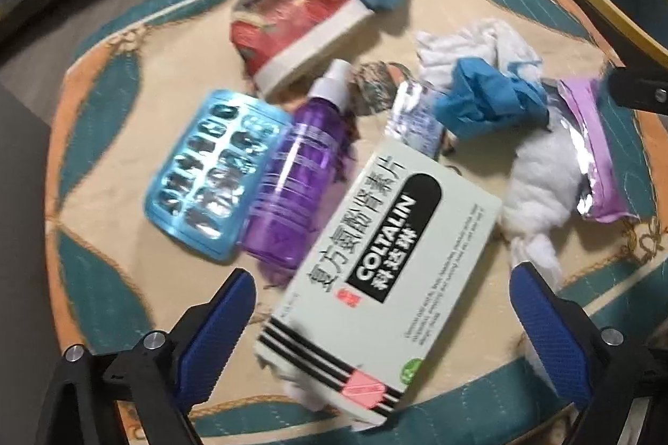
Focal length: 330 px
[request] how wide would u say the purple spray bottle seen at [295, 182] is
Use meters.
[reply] The purple spray bottle seen at [295, 182] has a width of 0.03 meters.
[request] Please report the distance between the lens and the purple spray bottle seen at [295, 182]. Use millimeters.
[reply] The distance between the lens and the purple spray bottle seen at [295, 182] is 155 millimeters.
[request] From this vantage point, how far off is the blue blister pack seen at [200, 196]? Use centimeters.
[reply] Relative to the camera, the blue blister pack seen at [200, 196] sits at a depth of 16 centimeters.
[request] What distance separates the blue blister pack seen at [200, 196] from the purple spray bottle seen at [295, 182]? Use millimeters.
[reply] Going straight from the blue blister pack seen at [200, 196] to the purple spray bottle seen at [295, 182] covers 61 millimeters.
